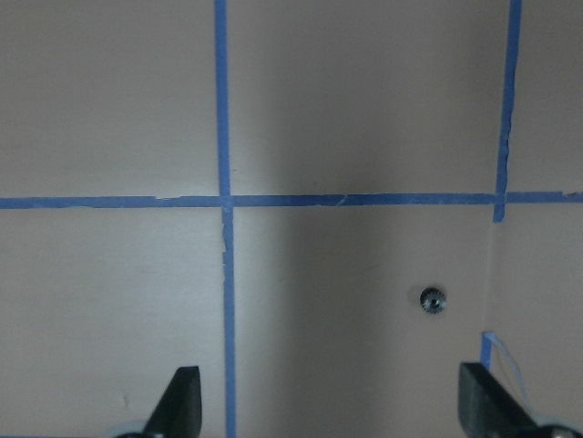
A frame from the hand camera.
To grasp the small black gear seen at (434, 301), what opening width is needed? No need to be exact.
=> ~2 cm.
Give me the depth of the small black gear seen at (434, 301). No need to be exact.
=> ~39 cm.
